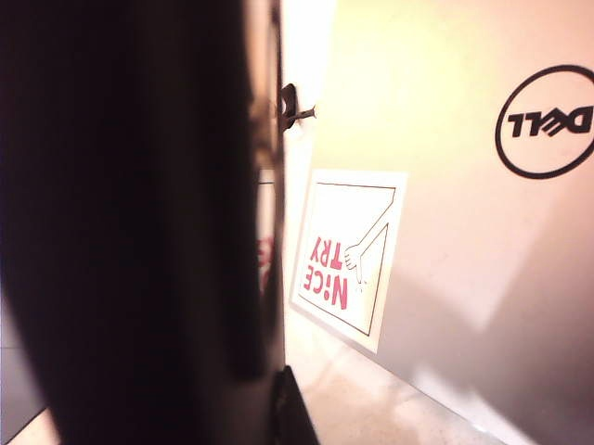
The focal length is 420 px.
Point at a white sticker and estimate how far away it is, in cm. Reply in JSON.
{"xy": [347, 245], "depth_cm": 24.0}
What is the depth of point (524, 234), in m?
0.15
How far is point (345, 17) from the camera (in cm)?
27.2
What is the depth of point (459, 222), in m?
0.17
